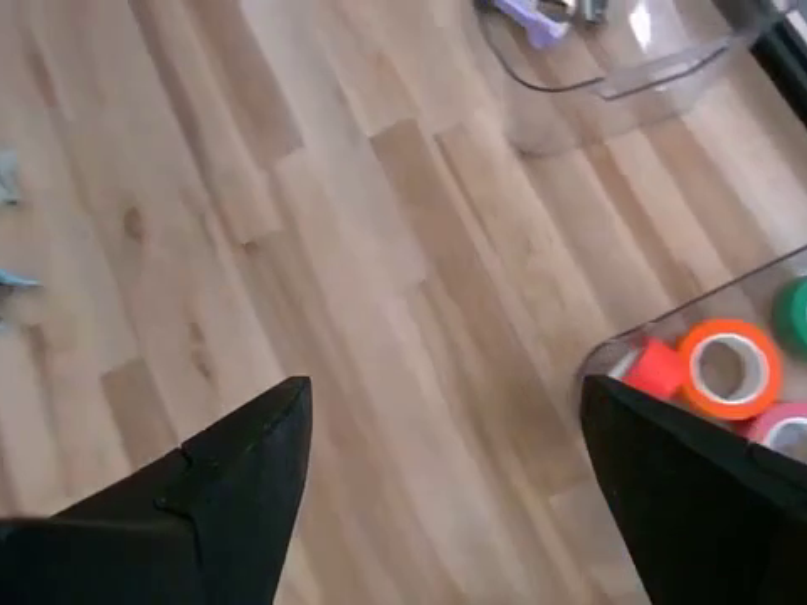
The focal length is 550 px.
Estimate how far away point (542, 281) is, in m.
0.38
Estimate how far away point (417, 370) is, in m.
0.38
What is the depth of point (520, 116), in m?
0.41
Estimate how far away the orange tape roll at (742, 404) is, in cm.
33.3
